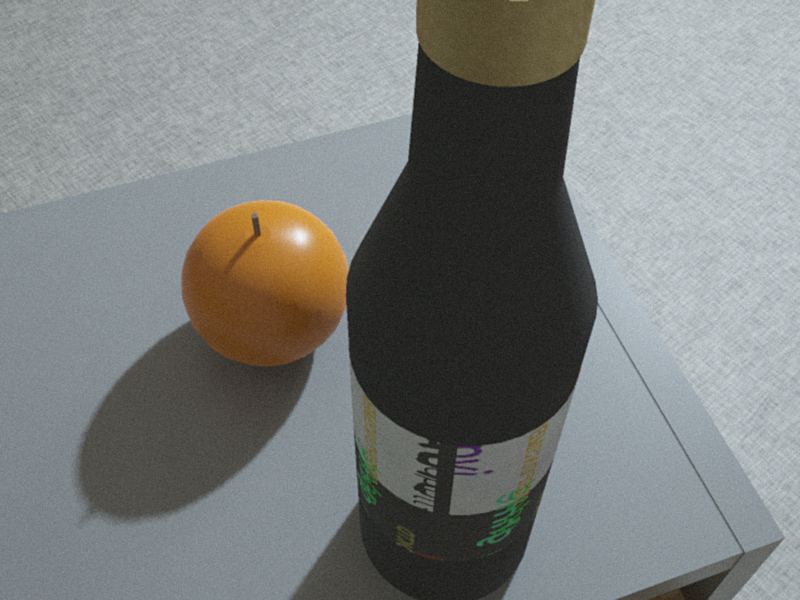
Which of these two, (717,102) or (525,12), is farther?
(717,102)

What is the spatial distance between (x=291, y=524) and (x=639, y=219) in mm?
795

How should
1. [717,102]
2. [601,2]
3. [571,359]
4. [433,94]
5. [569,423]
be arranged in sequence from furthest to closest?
[601,2] → [717,102] → [569,423] → [571,359] → [433,94]

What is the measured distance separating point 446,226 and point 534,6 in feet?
0.177

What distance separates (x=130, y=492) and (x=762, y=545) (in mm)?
224

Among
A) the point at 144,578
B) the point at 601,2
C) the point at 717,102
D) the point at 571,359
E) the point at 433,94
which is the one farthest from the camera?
the point at 601,2

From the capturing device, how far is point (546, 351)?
0.691 feet

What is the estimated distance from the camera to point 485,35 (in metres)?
0.152

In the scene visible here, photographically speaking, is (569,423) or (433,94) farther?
(569,423)

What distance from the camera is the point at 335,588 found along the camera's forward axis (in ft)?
1.073

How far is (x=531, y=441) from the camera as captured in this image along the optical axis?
239 mm

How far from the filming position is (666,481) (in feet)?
1.153

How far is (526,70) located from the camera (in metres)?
0.157

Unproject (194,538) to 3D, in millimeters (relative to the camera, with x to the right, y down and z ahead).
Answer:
(-72, 83, 337)

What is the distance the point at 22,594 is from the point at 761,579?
674 mm

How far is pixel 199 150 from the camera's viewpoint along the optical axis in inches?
43.81

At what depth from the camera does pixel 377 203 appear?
0.429 meters

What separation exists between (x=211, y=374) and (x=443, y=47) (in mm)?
243

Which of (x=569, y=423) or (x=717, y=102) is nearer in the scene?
(x=569, y=423)

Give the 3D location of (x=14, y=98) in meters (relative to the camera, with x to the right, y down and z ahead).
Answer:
(-0.464, -0.242, 1.161)

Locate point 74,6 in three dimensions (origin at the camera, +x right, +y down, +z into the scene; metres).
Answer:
(-0.427, -0.385, 1.265)

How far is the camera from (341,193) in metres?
0.432

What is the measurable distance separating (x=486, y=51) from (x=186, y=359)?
254mm
